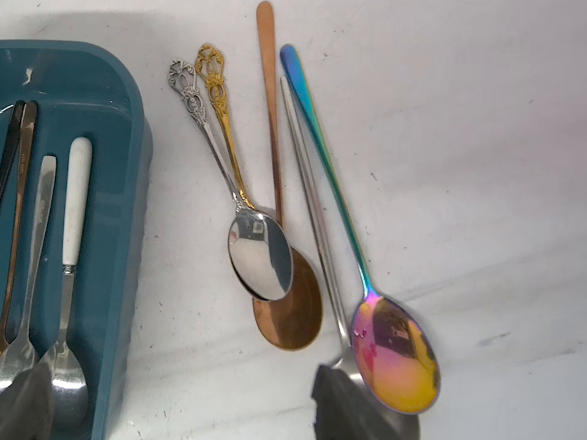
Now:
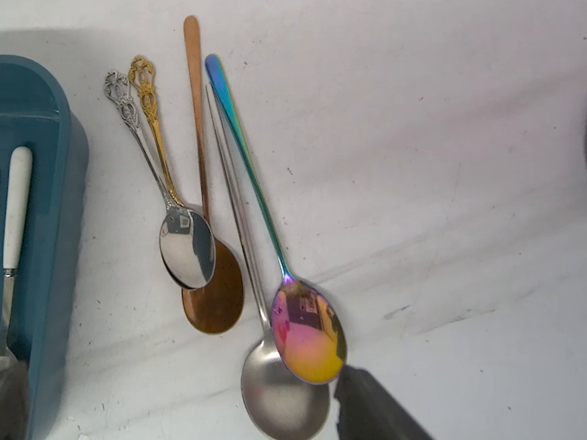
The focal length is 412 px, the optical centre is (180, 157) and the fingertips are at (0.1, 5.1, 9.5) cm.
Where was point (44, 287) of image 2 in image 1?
[114, 290]
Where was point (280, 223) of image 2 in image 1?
[362, 232]
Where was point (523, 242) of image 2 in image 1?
out of view
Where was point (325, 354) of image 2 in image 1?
[416, 383]
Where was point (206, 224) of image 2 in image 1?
[281, 230]
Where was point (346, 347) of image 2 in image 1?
[439, 376]
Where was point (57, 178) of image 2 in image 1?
[123, 174]
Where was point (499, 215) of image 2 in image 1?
out of view
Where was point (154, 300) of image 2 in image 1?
[220, 307]
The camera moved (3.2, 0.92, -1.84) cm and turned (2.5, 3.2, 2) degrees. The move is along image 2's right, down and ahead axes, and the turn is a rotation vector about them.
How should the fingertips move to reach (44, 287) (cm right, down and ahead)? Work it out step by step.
In image 1: (114, 290)
Lens distortion: small
Without the rotation = (114, 290) rotated by (-2.5, -3.2, -2) degrees = (94, 314)
Parallax in x = 94 - 44 = 50 px
Pixels from centre = 94 - 180 = -86 px
Depth = (focal length × move right - pixels from centre × move ahead) / parallax = (412 × 3.2 - (-86) × (-1.84)) / 50 = (1318.4 - 158.24) / 50 = 1160.16 / 50 = 23.2 cm
Right of the camera ≈ -7.7 cm
Down from the camera ≈ 6.8 cm
Offset = (right, down, depth) - fingertips = (-7.7, 6.8, 23.2) - (0.1, 5.1, 9.5) = (-7.8, 1.7, 13.7) cm
Would closing now pinch that exact spot? no
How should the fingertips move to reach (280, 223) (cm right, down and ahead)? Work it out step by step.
In image 1: (362, 232)
Lens distortion: small
Without the rotation = (362, 232) rotated by (-2.5, -3.2, -2) degrees = (339, 243)
Parallax in x = 339 - 280 = 59 px
Pixels from centre = 339 - 180 = 159 px
Depth = (focal length × move right - pixels from centre × move ahead) / parallax = (412 × 3.2 - 159 × (-1.84)) / 59 = (1318.4 - (-292.56)) / 59 = 1610.96 / 59 = 27.3 cm
Right of the camera ≈ 6.6 cm
Down from the camera ≈ 4.1 cm
Offset = (right, down, depth) - fingertips = (6.6, 4.1, 27.3) - (0.1, 5.1, 9.5) = (6.5, -1.0, 17.8) cm
Would closing now pinch that exact spot? no
